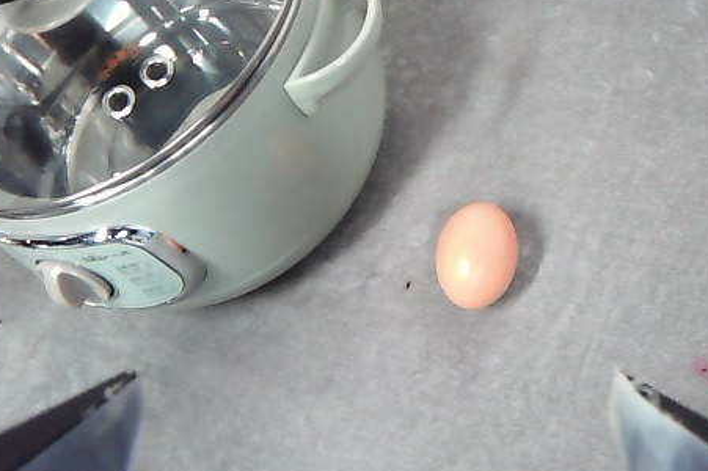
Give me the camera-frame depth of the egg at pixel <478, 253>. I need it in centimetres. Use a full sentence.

The distance from the camera to the egg at pixel <478, 253> is 35.4 centimetres.

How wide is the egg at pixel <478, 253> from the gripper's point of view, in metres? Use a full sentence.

The breadth of the egg at pixel <478, 253> is about 0.042 metres.

